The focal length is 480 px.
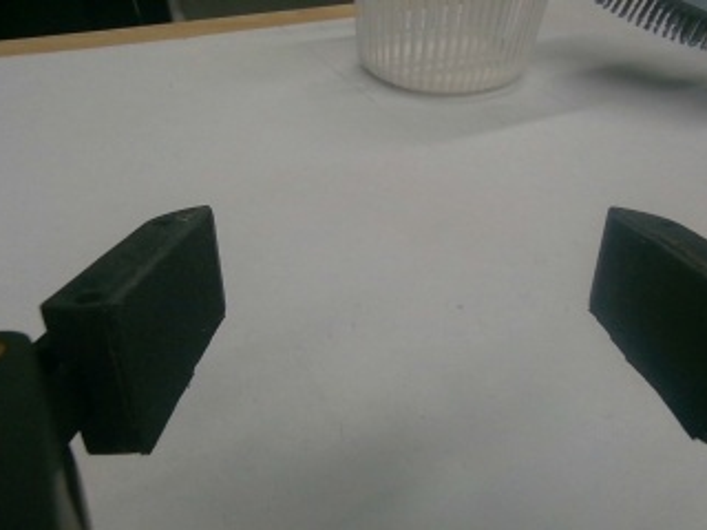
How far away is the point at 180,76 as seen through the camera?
0.329 m

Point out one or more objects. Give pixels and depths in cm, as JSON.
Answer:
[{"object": "basket", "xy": [449, 43], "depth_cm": 29.1}]

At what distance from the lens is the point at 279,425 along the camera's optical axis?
0.148m

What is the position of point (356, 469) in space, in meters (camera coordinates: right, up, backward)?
(0.001, -0.059, -0.138)

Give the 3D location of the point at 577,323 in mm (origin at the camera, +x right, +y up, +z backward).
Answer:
(87, -23, -179)

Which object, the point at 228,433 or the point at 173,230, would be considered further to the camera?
the point at 228,433

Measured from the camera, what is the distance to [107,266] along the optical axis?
3.21 inches

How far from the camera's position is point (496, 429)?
14.8cm

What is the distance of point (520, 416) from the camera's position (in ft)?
0.495

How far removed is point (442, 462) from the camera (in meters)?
0.140

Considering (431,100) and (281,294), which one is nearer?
(281,294)

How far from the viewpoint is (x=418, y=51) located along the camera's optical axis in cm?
29.8

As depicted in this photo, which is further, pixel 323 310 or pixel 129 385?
pixel 323 310

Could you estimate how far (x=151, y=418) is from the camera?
8.0 centimetres

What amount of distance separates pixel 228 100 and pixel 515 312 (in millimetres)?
222

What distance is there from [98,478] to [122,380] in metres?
0.083

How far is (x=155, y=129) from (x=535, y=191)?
21.1 cm

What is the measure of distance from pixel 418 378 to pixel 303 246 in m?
0.079
